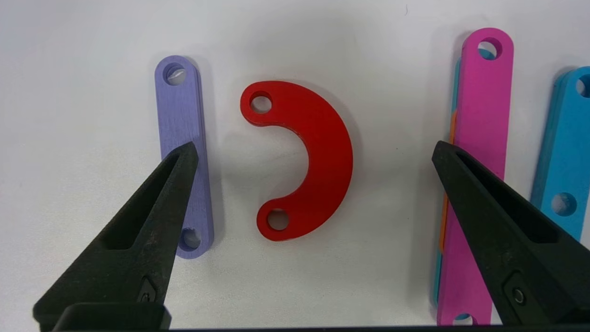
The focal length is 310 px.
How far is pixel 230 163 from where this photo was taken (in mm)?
138

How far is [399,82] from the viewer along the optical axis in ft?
0.451

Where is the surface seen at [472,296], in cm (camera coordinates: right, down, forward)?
(7.2, 5.3, 12.2)

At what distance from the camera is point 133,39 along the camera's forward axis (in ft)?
0.470

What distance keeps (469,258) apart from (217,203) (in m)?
0.108

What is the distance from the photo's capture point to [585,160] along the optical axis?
0.125m

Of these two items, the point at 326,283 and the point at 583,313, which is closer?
the point at 583,313

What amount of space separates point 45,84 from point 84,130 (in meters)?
0.030

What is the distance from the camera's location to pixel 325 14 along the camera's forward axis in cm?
14.0

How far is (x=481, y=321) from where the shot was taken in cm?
12.2

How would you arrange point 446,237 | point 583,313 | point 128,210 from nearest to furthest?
point 583,313, point 128,210, point 446,237

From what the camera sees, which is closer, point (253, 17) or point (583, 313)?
point (583, 313)

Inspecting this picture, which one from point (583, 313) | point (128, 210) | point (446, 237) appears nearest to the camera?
point (583, 313)

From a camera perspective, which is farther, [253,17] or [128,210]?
[253,17]

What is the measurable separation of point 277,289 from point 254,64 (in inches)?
4.02

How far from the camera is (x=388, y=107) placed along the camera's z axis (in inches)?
5.39

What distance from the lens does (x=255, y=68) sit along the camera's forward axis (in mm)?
140

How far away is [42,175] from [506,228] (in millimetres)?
184

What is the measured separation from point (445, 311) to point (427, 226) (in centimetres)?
3.5

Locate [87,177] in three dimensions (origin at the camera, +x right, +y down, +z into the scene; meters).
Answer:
(-0.097, 0.005, 0.140)

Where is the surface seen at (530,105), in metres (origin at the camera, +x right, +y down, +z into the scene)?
(0.106, -0.027, 0.135)

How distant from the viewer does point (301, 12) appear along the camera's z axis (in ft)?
0.462

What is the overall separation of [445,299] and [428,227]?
0.095ft
